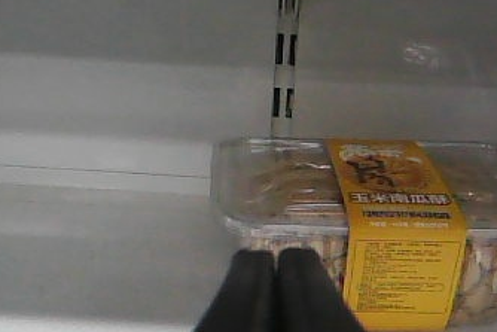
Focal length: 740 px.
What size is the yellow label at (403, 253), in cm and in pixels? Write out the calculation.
Actual size: about 14.4 cm
Endpoints: (392, 140), (412, 331)
Size in the image = sqrt((412 - 392)^2 + (331 - 140)^2) = 192 px
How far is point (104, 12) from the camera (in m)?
0.632
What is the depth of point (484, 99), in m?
0.640
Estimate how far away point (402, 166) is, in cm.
52.3
